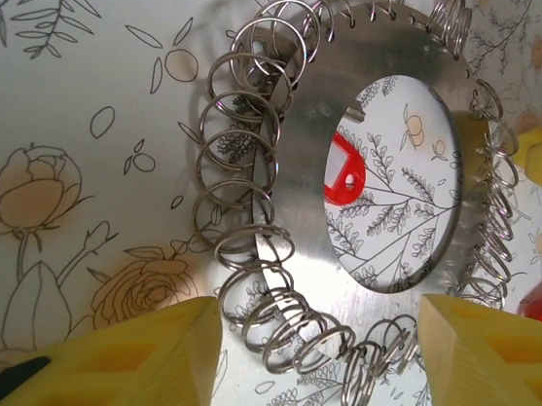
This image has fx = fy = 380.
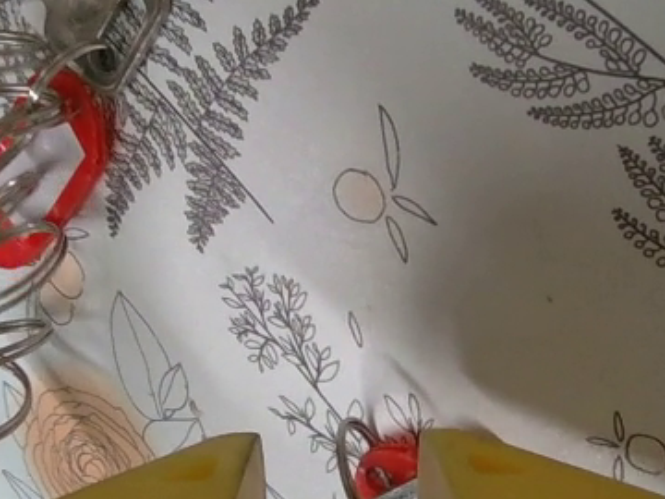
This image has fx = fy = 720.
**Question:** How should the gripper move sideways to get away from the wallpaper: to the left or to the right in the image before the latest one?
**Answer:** right

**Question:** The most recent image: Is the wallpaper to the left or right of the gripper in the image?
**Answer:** right

